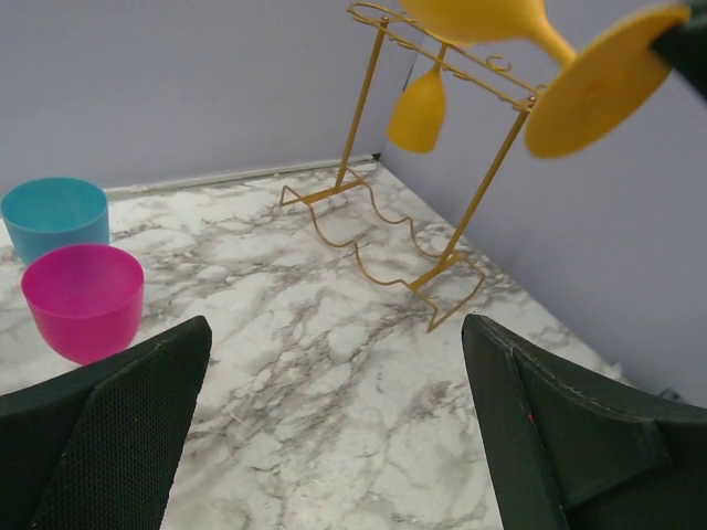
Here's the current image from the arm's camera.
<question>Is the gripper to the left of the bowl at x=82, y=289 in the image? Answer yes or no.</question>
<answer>no</answer>
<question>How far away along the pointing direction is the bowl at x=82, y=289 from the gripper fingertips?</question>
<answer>0.153 meters</answer>
